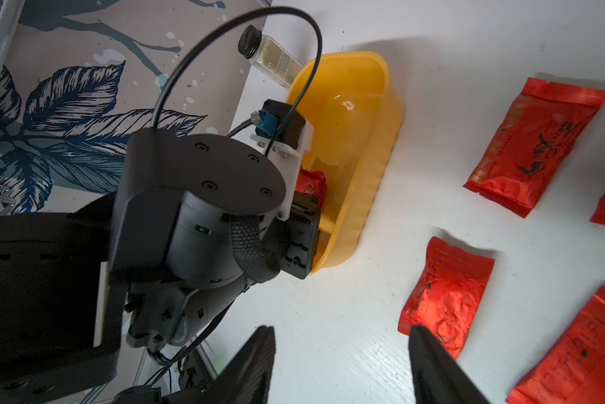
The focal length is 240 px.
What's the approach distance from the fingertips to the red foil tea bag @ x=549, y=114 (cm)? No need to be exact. 14 centimeters
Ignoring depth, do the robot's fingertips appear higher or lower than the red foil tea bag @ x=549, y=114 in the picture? Lower
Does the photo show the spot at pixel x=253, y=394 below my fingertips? Yes
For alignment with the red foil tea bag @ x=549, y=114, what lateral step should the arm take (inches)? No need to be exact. Right: 7 inches
